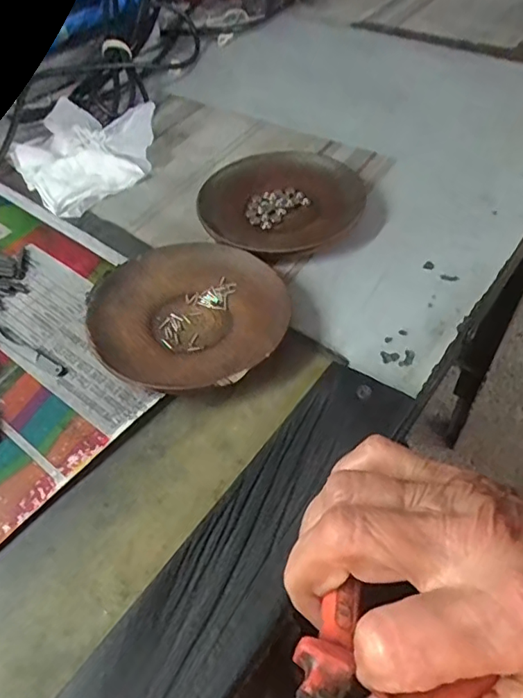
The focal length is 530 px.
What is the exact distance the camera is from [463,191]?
0.397 m

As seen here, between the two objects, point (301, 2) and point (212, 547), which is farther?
point (301, 2)

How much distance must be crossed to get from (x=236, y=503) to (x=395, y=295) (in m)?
0.169

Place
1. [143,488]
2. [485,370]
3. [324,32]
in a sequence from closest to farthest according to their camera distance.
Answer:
[143,488] < [324,32] < [485,370]

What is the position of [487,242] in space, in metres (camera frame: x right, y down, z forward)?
(0.151, -0.071, 0.356)

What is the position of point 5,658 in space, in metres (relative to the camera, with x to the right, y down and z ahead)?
(-0.103, 0.124, 0.214)

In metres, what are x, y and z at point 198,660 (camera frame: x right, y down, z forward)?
(-0.024, 0.119, 0.205)

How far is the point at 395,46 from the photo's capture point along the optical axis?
56.6cm

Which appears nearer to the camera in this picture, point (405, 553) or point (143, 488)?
point (405, 553)

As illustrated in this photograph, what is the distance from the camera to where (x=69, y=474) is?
260 millimetres

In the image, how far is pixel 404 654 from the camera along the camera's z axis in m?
0.143

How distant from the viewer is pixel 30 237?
38.6 centimetres

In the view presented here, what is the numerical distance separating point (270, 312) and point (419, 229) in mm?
139

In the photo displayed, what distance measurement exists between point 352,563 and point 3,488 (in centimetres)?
18.2

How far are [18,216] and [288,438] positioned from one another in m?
0.287

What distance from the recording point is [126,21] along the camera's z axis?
0.517 m

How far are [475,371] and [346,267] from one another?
1.702 ft

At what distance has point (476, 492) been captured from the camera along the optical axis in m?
0.180

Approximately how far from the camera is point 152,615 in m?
0.213

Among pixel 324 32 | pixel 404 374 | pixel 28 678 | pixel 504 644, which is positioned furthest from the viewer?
pixel 324 32

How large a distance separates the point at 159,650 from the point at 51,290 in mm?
232

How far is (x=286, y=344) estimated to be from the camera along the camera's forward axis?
313mm

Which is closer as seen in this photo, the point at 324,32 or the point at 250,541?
the point at 250,541
